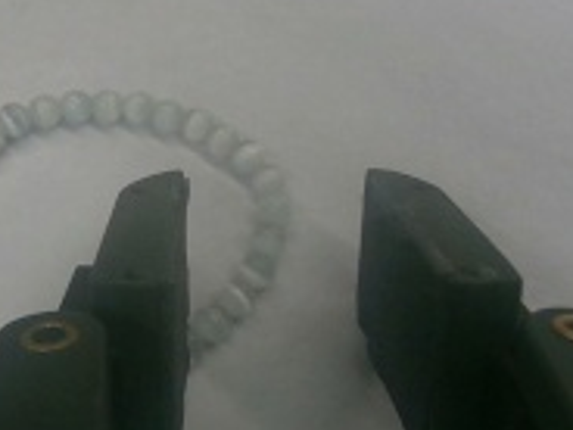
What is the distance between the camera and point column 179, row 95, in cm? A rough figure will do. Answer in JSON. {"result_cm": 13}
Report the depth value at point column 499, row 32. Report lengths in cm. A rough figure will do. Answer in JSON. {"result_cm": 14}
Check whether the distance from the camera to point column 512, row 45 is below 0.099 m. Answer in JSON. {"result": false}
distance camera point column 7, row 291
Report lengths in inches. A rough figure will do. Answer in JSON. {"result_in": 4}
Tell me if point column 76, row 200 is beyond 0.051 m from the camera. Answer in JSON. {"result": true}
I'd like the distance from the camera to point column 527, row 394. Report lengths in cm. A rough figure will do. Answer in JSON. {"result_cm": 7}
